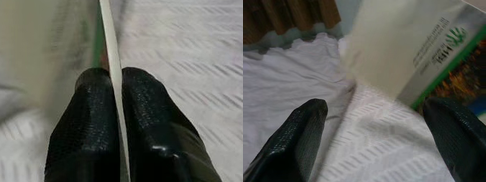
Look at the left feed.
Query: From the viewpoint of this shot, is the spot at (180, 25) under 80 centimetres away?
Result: yes
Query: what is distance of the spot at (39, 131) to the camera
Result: 45.8 centimetres
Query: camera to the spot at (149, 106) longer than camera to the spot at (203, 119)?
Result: no
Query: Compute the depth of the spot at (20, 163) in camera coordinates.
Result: 42.2 centimetres
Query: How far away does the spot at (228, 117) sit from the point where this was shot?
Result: 42.7 centimetres
